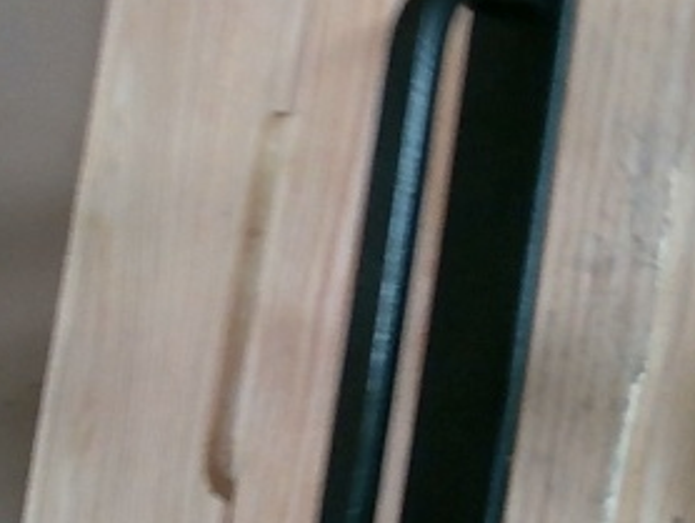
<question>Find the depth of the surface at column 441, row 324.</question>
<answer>I'd say 22.7 cm.</answer>
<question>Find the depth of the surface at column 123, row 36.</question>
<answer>I'd say 40.4 cm.</answer>
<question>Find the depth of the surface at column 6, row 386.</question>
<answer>I'd say 42.7 cm.</answer>
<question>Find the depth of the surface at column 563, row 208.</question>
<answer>I'd say 22.0 cm.</answer>
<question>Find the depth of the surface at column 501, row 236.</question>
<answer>I'd say 22.0 cm.</answer>
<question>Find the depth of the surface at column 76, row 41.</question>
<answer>I'd say 41.9 cm.</answer>
